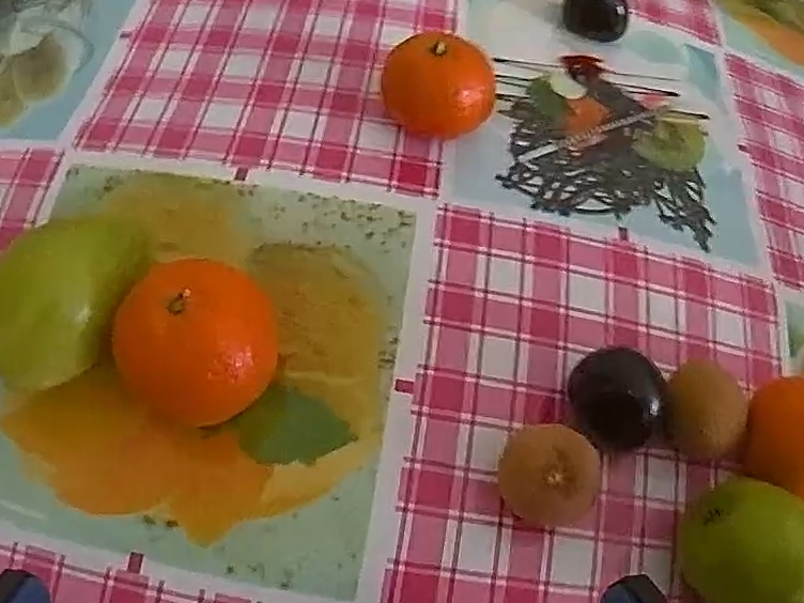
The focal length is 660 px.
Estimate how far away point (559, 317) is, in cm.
18.3
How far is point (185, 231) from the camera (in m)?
0.191
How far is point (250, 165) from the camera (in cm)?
20.0
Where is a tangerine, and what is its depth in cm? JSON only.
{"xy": [191, 331], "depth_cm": 14.6}
